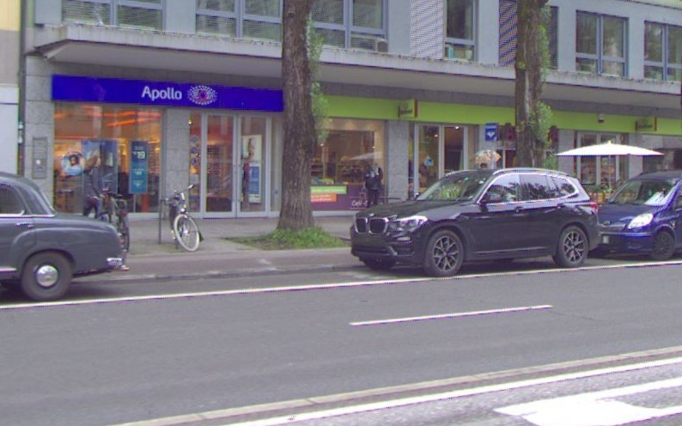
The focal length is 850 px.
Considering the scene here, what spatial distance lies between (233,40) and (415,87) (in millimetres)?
7485

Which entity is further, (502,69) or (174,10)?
(502,69)

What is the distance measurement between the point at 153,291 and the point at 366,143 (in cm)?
2143

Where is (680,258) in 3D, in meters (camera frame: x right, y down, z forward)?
(5.92, 0.76, 15.15)

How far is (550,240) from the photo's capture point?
573 inches

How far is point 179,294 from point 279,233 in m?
7.42

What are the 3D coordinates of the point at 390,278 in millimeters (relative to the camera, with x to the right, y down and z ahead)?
(686, 880, 12081)

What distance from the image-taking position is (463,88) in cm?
2780

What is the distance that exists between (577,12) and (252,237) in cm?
2021

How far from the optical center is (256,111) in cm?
2401

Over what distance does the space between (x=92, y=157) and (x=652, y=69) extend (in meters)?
24.3

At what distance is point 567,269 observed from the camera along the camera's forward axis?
526 inches

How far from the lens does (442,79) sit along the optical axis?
87.7 ft

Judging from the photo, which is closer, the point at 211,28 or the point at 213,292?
the point at 213,292

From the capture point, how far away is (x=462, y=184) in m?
15.4

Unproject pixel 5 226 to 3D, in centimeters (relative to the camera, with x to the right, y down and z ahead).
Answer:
(-397, 15, 987)

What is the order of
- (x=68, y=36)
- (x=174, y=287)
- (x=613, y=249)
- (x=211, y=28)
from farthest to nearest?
(x=211, y=28) > (x=68, y=36) > (x=613, y=249) > (x=174, y=287)

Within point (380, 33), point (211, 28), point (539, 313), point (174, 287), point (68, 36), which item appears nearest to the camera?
point (539, 313)

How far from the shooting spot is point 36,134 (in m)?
20.6

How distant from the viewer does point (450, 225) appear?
13500 mm

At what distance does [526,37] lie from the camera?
21512 millimetres

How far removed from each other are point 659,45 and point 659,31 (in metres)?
0.54

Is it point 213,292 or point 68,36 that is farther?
point 68,36
